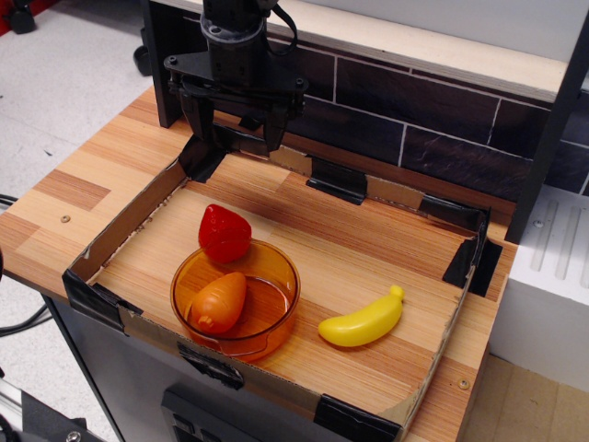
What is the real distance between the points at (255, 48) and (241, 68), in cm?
1.7
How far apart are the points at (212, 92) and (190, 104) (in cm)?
1.9
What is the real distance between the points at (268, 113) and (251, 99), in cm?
1.8
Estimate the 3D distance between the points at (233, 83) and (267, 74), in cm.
2.6
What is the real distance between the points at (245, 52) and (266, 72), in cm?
3.8
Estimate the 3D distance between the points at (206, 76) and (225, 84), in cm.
1.5
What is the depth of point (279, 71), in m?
0.397
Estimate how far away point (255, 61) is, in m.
0.384
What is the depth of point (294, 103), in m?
0.403
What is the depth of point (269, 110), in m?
0.401
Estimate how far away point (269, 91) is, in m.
0.389
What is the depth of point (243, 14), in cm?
33.5
